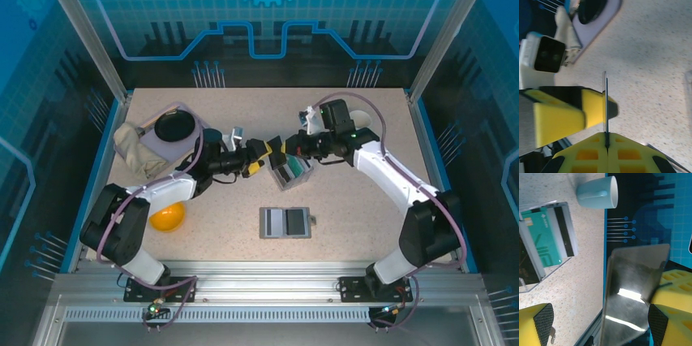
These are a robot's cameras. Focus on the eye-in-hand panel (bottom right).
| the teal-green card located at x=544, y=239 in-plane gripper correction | Left by 8 centimetres and up by 0 centimetres. |
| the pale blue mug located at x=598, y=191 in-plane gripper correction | Left by 1 centimetre and up by 7 centimetres. |
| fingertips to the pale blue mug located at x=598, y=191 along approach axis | 33 centimetres. |
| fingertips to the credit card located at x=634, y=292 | 3 centimetres. |
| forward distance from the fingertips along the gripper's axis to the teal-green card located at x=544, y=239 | 13 centimetres. |
